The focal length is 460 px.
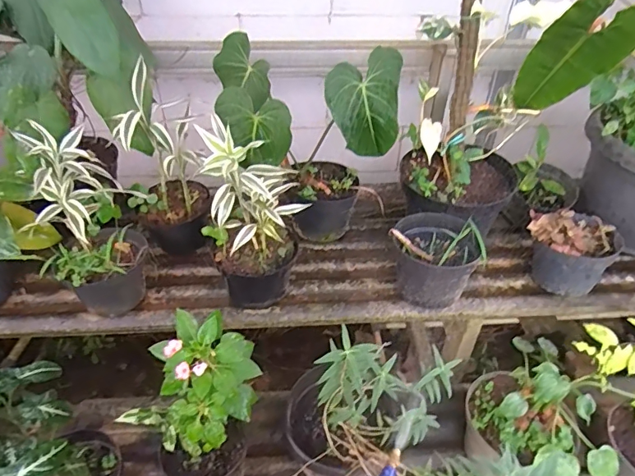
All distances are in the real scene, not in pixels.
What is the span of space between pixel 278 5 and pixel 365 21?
299mm

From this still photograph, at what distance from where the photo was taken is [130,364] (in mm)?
1880

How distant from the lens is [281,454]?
1.071m

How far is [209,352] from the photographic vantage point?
2.786 feet

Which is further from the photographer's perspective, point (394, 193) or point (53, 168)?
point (394, 193)

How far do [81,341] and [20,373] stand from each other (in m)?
1.020

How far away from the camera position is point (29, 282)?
1042mm

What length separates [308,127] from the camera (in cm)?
177.0

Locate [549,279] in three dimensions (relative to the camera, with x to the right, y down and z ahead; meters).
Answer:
(0.524, 0.094, 1.050)

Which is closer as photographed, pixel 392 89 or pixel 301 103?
pixel 392 89

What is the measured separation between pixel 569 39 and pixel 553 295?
53.9cm

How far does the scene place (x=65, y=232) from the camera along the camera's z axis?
106.0 cm

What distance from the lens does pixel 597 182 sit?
1158 millimetres

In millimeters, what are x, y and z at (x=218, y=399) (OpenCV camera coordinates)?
(-173, 283, 816)

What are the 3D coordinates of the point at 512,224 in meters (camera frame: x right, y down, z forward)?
(0.517, -0.036, 1.234)

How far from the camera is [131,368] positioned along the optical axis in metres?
1.872

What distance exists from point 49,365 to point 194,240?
427 millimetres

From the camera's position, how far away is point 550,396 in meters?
0.865

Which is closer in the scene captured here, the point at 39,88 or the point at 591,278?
the point at 39,88

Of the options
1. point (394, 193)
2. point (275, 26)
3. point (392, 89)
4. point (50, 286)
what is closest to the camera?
point (392, 89)

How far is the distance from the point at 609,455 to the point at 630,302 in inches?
14.83

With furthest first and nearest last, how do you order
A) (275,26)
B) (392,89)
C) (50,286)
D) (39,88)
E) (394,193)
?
(275,26), (394,193), (50,286), (392,89), (39,88)

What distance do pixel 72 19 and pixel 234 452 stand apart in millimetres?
935
